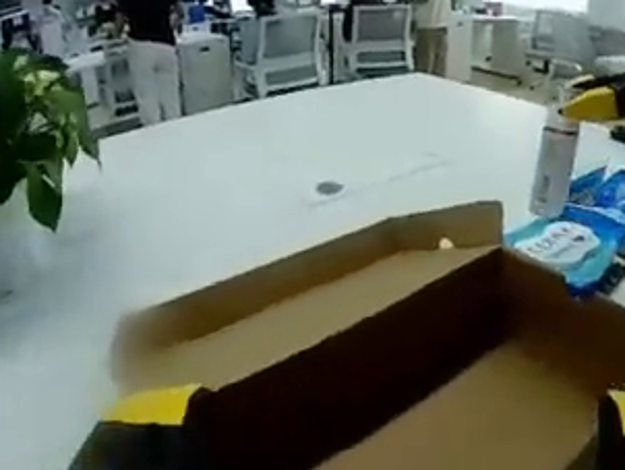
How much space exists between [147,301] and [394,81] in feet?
3.41

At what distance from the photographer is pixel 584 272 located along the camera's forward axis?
0.35 meters

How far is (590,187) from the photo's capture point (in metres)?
0.49

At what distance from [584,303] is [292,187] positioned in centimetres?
46.4

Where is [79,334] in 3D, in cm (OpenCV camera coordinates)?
(-25.3, 10.8, 41.1)

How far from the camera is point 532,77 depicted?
3.90 meters

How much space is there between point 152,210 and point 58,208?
0.711 feet

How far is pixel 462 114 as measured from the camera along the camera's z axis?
91.8 cm

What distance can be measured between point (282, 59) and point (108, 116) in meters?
1.37

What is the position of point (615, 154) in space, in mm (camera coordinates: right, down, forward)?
(582, -150, 686)

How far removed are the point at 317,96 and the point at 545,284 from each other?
92.9 cm

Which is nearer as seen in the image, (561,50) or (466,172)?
(466,172)

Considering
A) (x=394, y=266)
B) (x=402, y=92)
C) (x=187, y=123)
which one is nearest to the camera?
(x=394, y=266)

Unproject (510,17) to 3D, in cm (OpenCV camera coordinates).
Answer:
(208.9, -238.7, 398.3)

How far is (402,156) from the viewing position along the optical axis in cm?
72.9

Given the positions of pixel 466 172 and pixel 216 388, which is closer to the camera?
pixel 216 388

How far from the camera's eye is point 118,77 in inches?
104.90

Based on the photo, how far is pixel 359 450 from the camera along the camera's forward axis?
284 mm

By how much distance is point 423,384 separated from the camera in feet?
1.07

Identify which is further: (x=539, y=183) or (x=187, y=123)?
(x=187, y=123)

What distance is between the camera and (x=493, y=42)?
4139mm

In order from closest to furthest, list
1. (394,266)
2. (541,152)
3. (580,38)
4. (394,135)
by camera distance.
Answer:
1. (541,152)
2. (394,266)
3. (394,135)
4. (580,38)

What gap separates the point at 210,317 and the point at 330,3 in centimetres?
369.4
